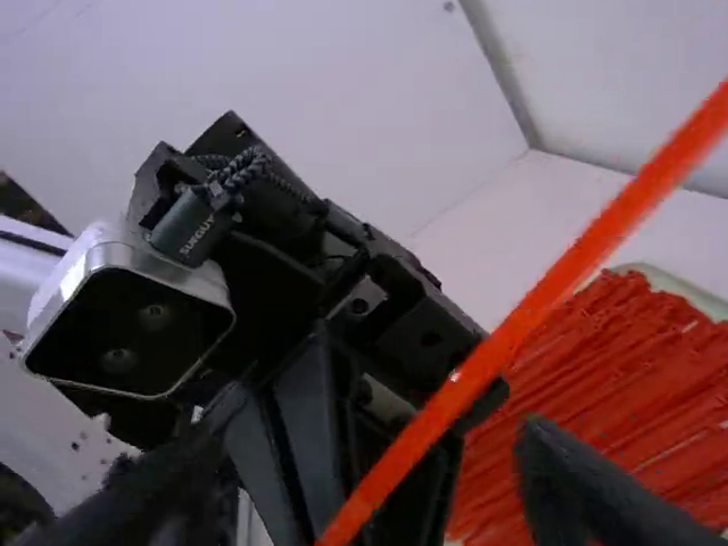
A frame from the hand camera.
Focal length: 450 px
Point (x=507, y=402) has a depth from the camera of 454mm.
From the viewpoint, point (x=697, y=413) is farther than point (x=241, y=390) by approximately 195mm.
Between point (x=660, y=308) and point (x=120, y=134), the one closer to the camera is point (x=660, y=308).
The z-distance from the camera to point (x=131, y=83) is 695mm.
